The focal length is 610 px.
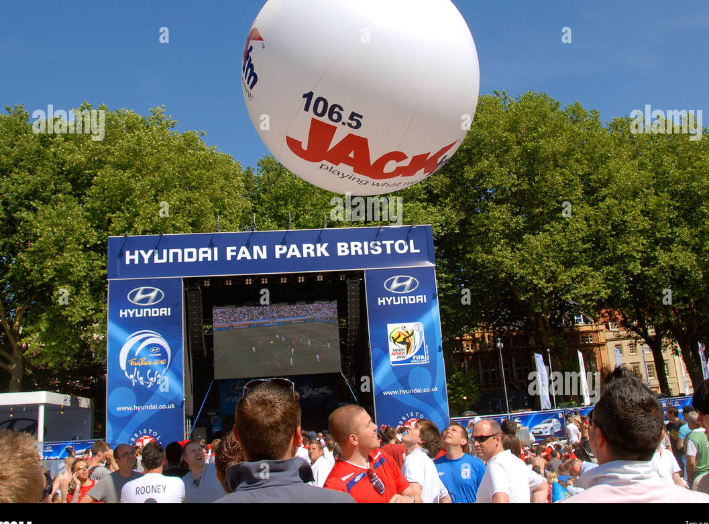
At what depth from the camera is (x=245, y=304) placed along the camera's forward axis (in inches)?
735

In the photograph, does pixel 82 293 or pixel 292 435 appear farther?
pixel 82 293

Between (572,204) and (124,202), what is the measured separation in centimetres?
1843

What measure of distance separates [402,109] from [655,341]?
105ft

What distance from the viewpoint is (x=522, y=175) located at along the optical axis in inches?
1068

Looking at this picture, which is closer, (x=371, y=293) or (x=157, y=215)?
(x=371, y=293)

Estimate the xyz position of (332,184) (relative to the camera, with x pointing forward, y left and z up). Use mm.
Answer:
(4230, 154, 545)

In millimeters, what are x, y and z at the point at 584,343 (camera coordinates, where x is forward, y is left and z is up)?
(57037, -21665, -7686)

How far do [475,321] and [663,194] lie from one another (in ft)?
33.9

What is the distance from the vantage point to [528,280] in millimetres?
25605

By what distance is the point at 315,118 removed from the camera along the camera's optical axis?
380 cm

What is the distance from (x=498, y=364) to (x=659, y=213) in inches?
1235

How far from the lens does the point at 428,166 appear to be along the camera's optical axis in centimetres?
424

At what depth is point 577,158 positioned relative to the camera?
27086 millimetres

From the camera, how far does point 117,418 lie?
16.4 metres

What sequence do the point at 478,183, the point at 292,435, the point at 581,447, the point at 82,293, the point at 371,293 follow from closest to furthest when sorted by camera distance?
the point at 292,435 < the point at 581,447 < the point at 371,293 < the point at 82,293 < the point at 478,183

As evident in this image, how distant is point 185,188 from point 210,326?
255 inches

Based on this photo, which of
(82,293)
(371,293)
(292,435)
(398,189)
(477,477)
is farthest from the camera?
(82,293)

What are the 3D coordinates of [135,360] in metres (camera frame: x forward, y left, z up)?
(16.80, 5.98, -2.68)

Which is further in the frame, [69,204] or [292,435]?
[69,204]

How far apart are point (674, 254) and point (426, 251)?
43.9ft

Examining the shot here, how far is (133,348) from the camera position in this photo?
16852 mm

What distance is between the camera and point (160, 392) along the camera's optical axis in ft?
54.5
